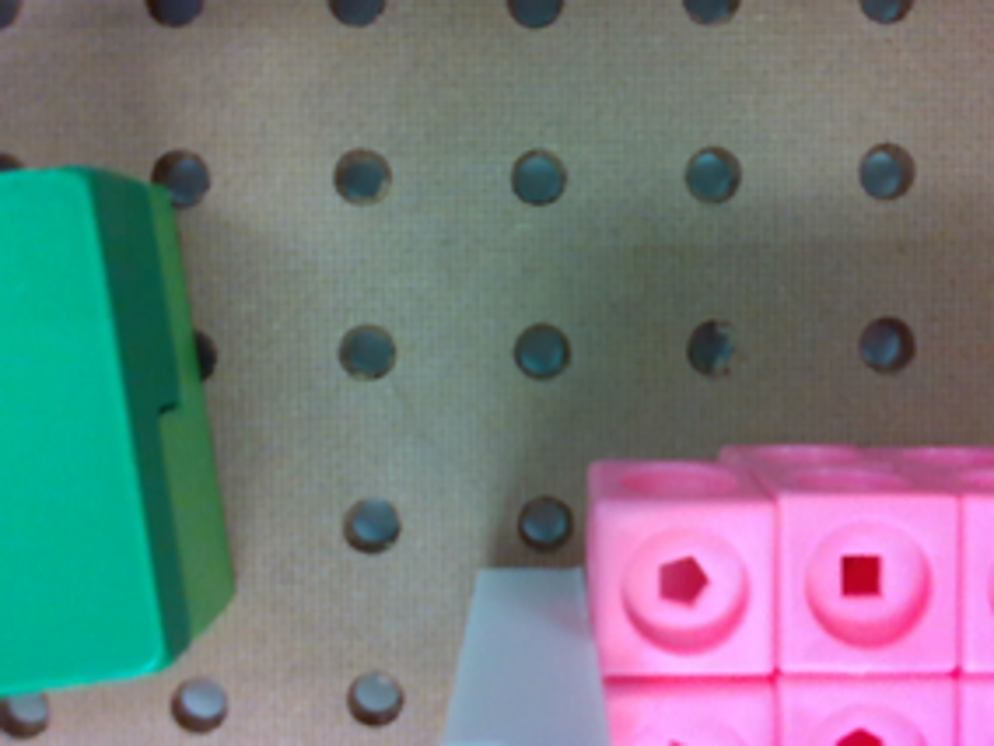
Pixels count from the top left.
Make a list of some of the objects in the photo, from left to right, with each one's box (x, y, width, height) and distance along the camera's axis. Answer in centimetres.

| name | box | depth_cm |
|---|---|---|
| green plastic block | [0, 168, 234, 529] | 12.1 |
| pink plastic cube block | [588, 462, 189, 214] | 11.5 |
| pink plastic cube block | [724, 445, 235, 227] | 11.5 |
| pink plastic cube block | [777, 676, 179, 70] | 11.4 |

